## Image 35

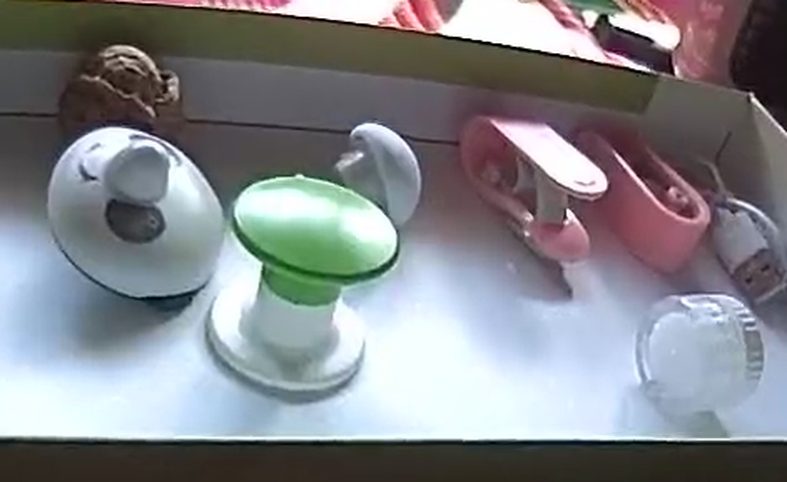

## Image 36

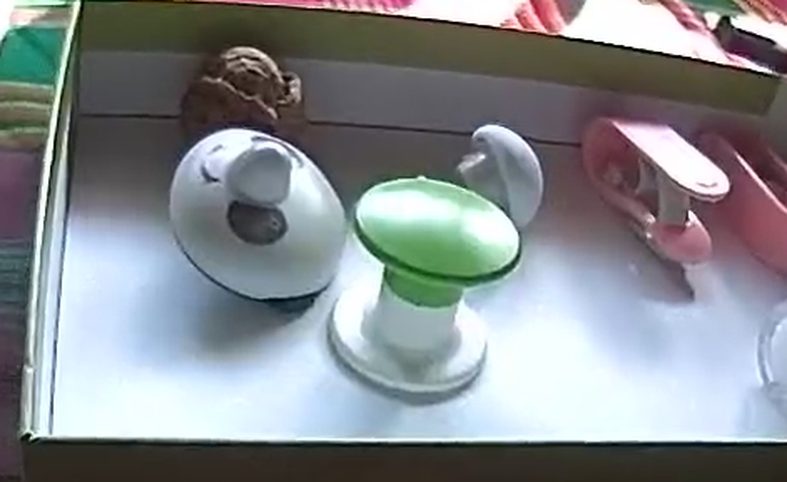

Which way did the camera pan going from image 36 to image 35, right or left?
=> right
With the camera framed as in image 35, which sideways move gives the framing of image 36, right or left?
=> left
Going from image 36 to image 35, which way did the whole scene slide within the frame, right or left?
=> left
